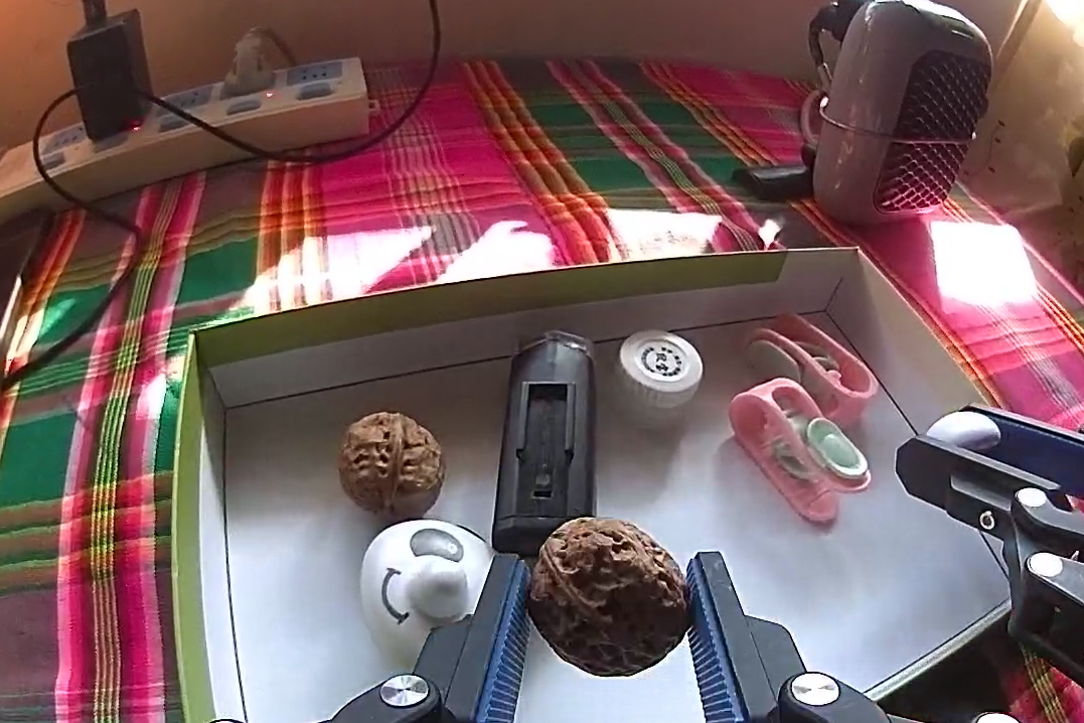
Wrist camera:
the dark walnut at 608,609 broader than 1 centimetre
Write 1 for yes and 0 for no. 1
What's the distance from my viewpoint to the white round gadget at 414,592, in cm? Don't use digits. thirteen centimetres
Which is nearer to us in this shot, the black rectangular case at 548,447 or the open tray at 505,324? the black rectangular case
